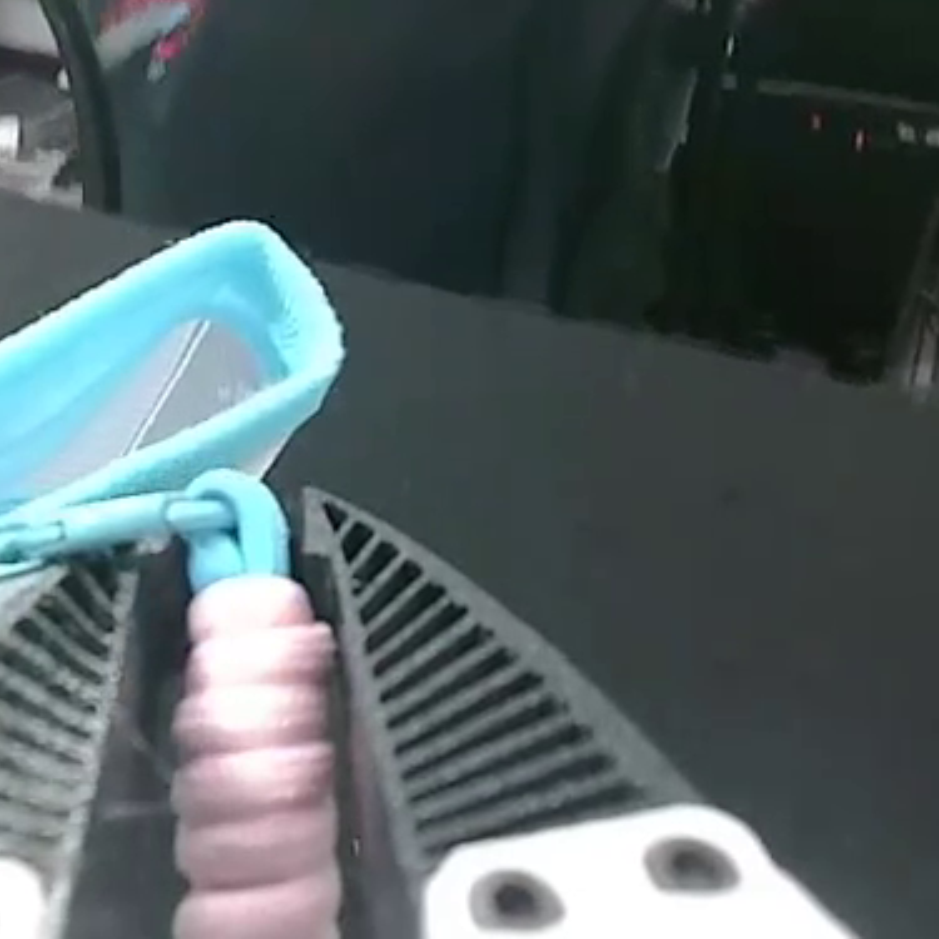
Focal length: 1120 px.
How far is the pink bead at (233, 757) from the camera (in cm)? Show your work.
Physical size ≈ 1.5 cm
Edge pixels: (179, 757), (334, 757)
Size in the image = 334 - 179 = 155 px
Distance = focal length * physical size / size in the image = 1120 * 1.5 / 155 = 10.8 cm
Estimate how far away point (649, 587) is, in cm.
33.2
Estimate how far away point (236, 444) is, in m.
0.146
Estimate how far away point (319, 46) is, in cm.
81.1
